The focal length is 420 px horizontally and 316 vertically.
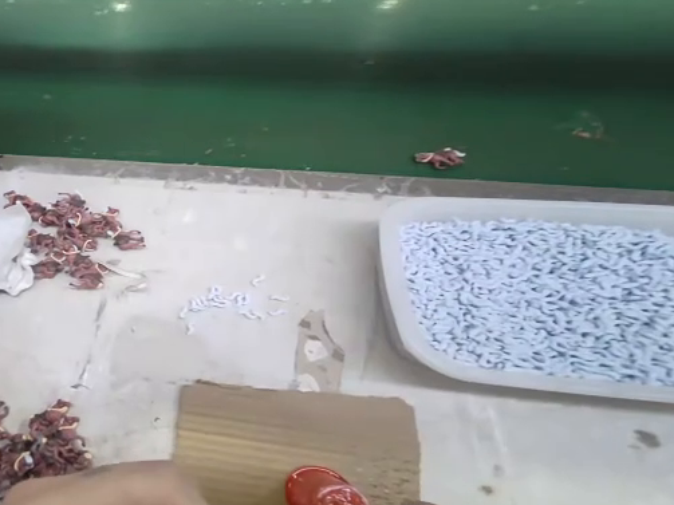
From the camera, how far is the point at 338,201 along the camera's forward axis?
397 mm

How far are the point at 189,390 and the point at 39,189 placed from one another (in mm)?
249

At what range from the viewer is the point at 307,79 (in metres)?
0.50

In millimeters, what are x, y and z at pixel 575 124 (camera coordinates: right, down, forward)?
(187, -151, 545)

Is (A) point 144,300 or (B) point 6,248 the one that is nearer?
(B) point 6,248

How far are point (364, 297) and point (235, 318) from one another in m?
0.09

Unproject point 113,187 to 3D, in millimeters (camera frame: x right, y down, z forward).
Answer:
(-173, -78, 335)

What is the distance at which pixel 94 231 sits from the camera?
0.30m

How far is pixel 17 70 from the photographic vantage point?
393 millimetres

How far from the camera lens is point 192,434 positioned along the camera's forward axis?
25.2 centimetres

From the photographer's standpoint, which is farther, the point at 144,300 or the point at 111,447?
the point at 144,300

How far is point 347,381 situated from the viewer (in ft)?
1.04

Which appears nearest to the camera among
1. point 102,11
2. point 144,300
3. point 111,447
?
point 111,447

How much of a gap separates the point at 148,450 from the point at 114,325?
10.8 centimetres

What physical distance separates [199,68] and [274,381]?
43.3 centimetres

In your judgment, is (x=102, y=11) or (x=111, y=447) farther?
(x=102, y=11)

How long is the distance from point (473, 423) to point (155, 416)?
0.634 ft

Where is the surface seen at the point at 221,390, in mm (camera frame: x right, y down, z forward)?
(-65, 119, 276)

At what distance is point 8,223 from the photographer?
232 mm

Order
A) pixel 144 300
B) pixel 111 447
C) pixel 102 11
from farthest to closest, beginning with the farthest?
pixel 102 11 → pixel 144 300 → pixel 111 447

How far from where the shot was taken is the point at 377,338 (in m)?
0.34

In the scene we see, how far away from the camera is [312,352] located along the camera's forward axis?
0.32 metres

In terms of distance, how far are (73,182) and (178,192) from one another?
9.4 cm
